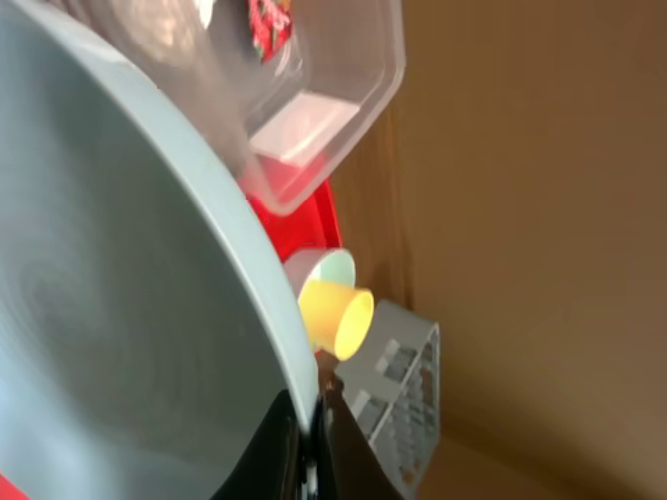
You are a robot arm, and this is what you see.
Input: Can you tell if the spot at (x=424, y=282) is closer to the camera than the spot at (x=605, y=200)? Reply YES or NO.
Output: NO
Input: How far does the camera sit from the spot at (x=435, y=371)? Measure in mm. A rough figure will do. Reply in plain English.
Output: Close to 860 millimeters.
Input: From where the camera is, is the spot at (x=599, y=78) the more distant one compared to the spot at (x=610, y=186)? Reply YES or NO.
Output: NO
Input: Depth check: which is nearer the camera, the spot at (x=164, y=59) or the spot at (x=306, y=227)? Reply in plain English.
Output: The spot at (x=164, y=59) is in front.
